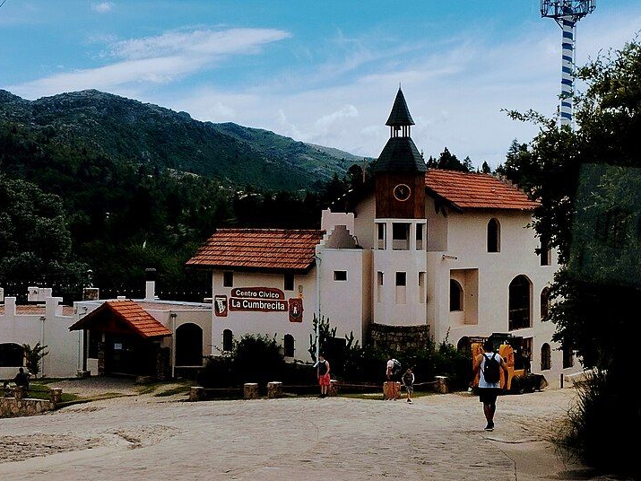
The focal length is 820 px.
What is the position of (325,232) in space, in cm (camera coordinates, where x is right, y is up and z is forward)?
(23, 33, 3592)

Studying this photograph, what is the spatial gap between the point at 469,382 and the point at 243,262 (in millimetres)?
11914

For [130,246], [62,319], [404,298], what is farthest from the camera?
[130,246]

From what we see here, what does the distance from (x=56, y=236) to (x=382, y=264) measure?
33499 mm

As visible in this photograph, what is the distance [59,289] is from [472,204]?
32.3m

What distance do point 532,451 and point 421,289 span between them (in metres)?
21.3

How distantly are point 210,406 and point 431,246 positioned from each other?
13.8 meters

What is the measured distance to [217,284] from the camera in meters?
37.8

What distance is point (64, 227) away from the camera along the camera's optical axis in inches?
2392

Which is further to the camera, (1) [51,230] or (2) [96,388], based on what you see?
(1) [51,230]

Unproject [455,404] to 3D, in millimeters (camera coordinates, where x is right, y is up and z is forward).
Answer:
(3739, -4520, 22723)

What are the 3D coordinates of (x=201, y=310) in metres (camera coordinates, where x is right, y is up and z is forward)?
(-5.71, -3.37, 39.16)

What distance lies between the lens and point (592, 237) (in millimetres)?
13091

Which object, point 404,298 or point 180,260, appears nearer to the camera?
point 404,298

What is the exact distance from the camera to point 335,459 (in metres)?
13.0

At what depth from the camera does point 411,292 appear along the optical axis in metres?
33.4

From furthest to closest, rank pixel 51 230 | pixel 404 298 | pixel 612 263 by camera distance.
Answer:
pixel 51 230, pixel 404 298, pixel 612 263

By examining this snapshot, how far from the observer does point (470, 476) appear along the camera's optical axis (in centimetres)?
1130

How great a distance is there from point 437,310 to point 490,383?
19675mm

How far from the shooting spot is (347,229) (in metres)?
36.7

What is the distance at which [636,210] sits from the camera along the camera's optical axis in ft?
38.6

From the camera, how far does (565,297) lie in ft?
49.2

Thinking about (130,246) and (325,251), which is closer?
(325,251)
